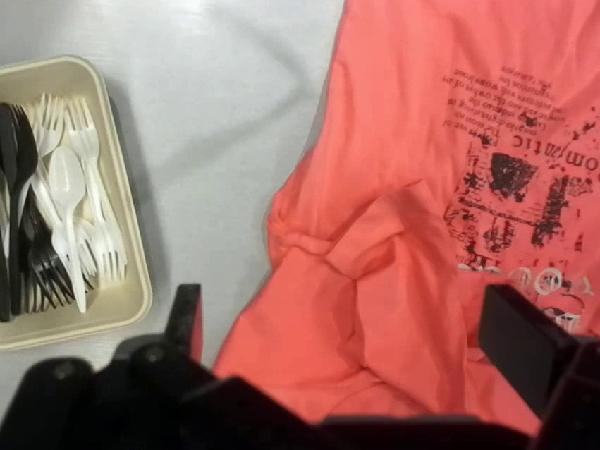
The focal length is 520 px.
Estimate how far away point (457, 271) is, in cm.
45.4
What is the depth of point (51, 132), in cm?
44.7
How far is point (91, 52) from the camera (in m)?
0.446
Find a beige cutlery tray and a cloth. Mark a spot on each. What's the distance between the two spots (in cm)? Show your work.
Beige cutlery tray: at (63, 76), depth: about 42.0 cm
Cloth: at (488, 173), depth: about 45.5 cm
Offset in the image plane: about 37.0 cm
Depth offset = 45.5 - 42.0 = 3.5 cm
Total distance = sqrt(offset in the image plane^2 + depth offset^2) = sqrt(37.0^2 + 3.5^2) = 37.2 cm
